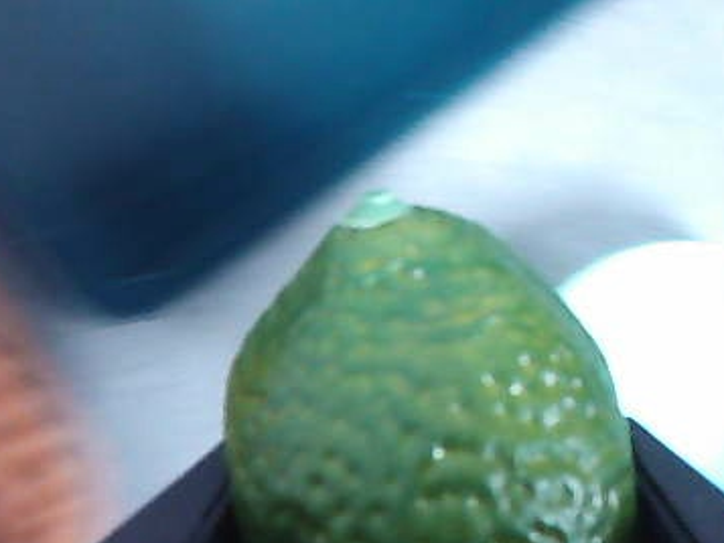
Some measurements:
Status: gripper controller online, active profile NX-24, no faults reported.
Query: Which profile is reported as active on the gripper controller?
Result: NX-24
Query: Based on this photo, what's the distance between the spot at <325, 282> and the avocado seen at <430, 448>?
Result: ~0.022 metres
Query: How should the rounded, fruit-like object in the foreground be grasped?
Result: Grip it gently around its broad middle, using only enough force to prevent it from slipping.
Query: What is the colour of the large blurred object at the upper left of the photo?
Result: The large blurred object is dark blue.
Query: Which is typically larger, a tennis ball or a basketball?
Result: A basketball
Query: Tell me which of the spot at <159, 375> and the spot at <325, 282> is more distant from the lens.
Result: The spot at <159, 375> is the farther one.
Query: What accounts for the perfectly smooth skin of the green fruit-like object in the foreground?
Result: Its skin is bumpy, not smooth.
